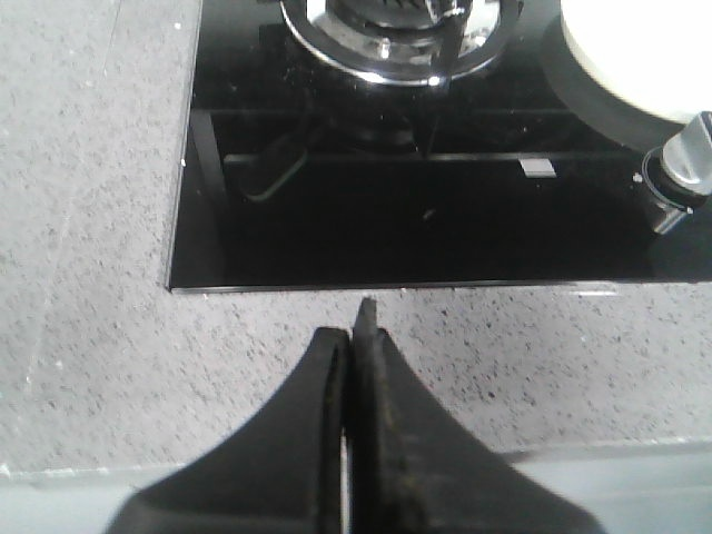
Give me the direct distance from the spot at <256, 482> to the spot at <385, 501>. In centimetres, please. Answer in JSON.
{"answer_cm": 1.7}

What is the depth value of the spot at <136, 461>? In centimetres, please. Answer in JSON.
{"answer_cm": 24.8}

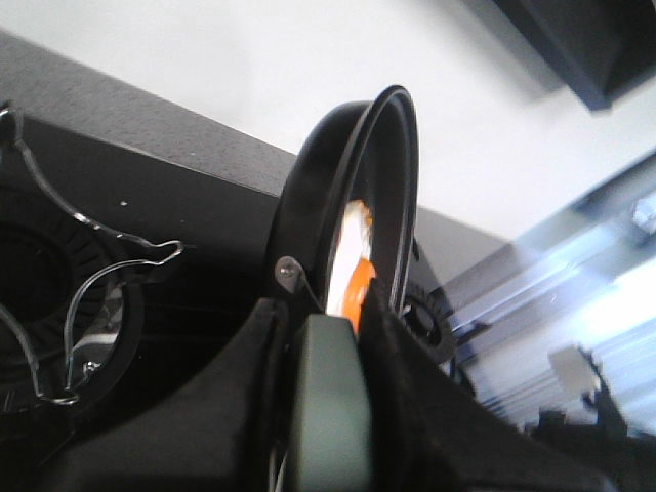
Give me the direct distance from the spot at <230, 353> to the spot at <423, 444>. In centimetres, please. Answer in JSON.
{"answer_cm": 4.2}

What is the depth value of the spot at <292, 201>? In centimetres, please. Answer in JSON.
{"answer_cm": 15.8}

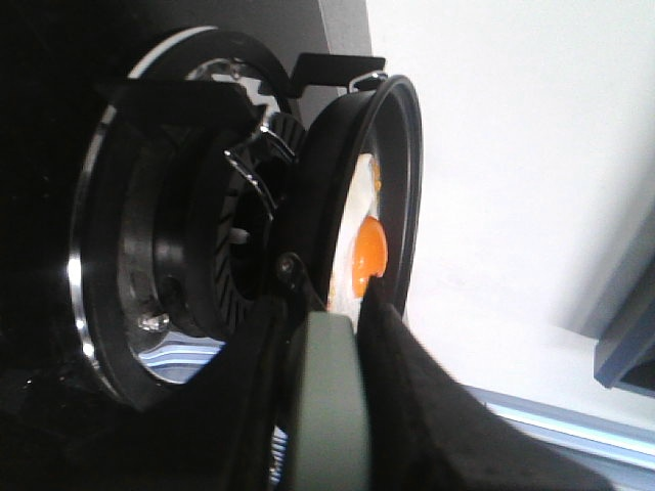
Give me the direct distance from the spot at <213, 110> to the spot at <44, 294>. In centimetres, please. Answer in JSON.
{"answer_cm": 8.3}

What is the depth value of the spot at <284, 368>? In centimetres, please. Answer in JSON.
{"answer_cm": 10.4}

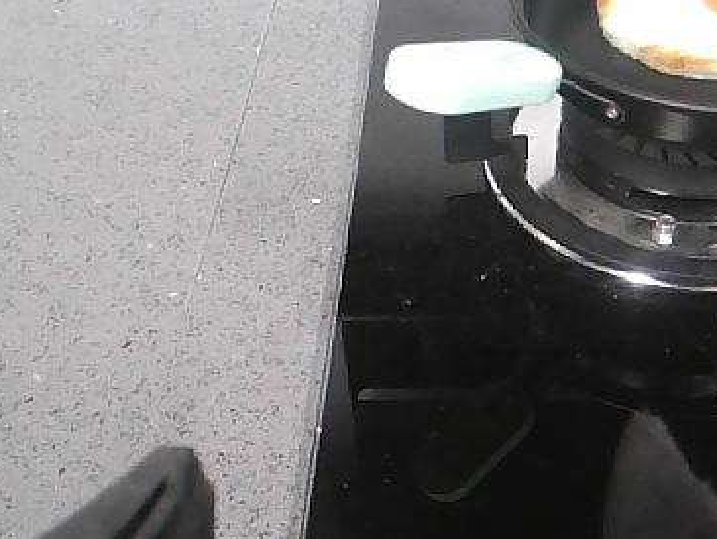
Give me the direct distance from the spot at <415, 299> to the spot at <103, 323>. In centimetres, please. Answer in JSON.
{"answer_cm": 12.4}

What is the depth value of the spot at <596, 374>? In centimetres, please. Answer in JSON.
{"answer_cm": 34.3}

